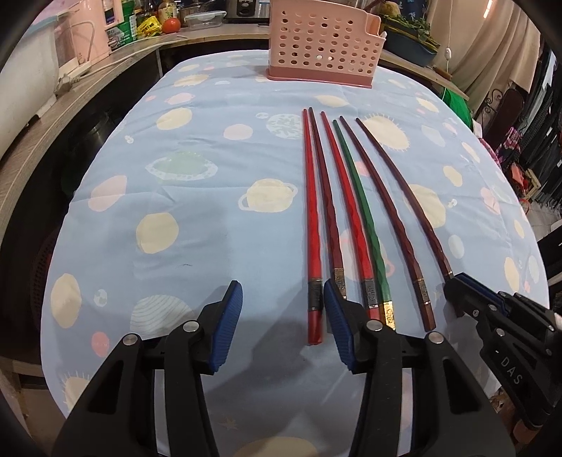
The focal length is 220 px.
Q1. From where this photo was taken, how far away is the red chopstick near [312, 225]? Answer in a sentence.
A1. The red chopstick near [312, 225] lies at roughly 0.150 meters from the camera.

Q2. Depth reading at the surface at [337, 171]? Answer in a sentence.
A2. The z-distance from the camera to the surface at [337, 171] is 0.181 meters.

Q3. Any idea how far the red chopstick near [312, 225] is from the surface at [104, 148]? Answer in a sentence.
A3. Measured point to point, the red chopstick near [312, 225] and the surface at [104, 148] are 0.260 meters apart.

Q4. Work out how far the surface at [378, 290] is from the camera's viewpoint. Answer in a sentence.
A4. The distance between the camera and the surface at [378, 290] comes out to 0.129 meters.

Q5. Is the surface at [332, 309] farther from the camera than the surface at [350, 286], or is it the other way around? Answer in a sentence.
A5. In this photo, of the surface at [332, 309] and the surface at [350, 286], the more distant one is the surface at [350, 286].

Q6. The surface at [104, 148] is further than the surface at [279, 342] by how much? Answer in a sentence.
A6. The difference in camera distance, the surface at [104, 148] minus the surface at [279, 342], is 0.074 meters.

Q7. Please report the distance between the lens and the surface at [419, 129]. Answer in a sentence.
A7. The z-distance from the camera to the surface at [419, 129] is 0.243 meters.

